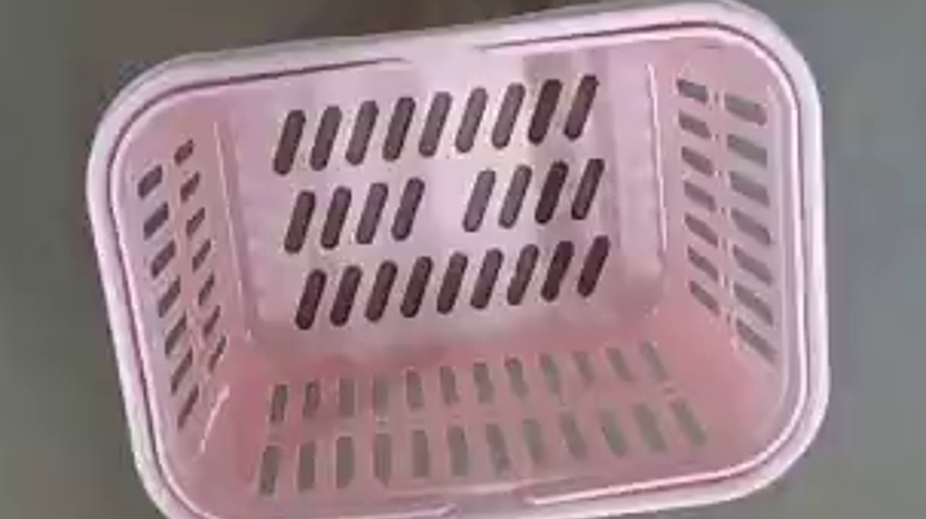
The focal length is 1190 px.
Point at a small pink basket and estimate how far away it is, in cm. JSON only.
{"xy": [447, 282], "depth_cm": 61.2}
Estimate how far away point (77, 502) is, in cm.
64.0
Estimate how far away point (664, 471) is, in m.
0.479
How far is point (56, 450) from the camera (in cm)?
63.3
